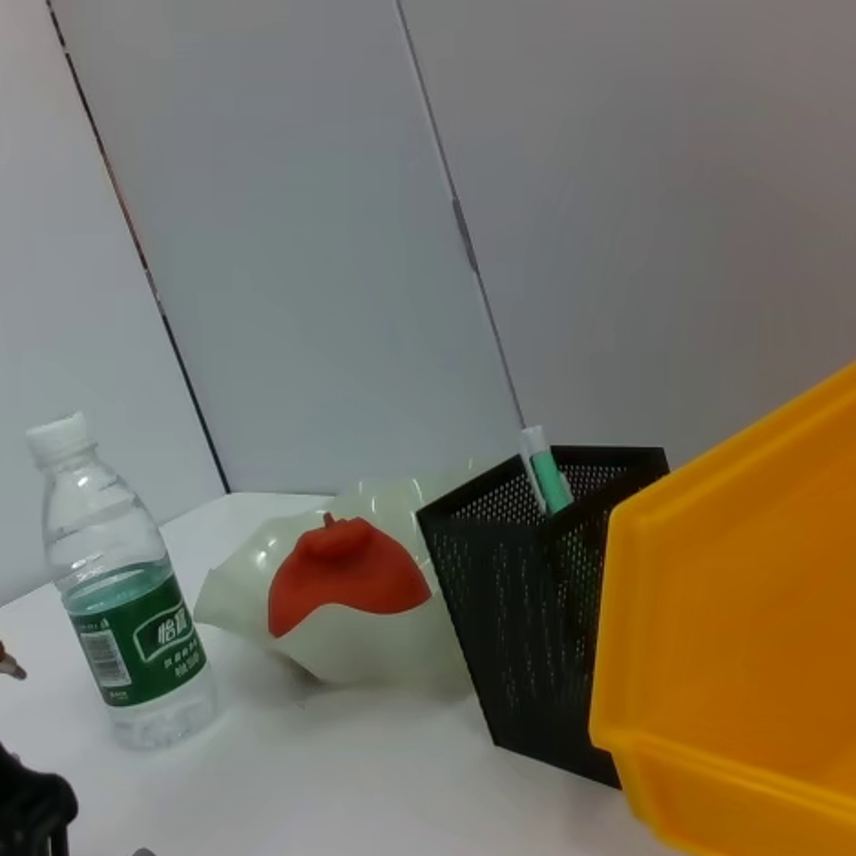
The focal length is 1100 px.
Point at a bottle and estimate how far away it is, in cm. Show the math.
Position in the image: (104, 548)
Edge pixels: (57, 422), (175, 740)
Apparent size = √((175 - 57)² + (740 - 422)²) = 339 px
True size ≈ 17.6 cm
Distance from the camera = focal length · true size / apparent size = 1100 · 17.6 / 339 = 57.1 cm
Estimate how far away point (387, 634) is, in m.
0.53
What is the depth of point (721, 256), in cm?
56.9
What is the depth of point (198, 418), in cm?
105.8
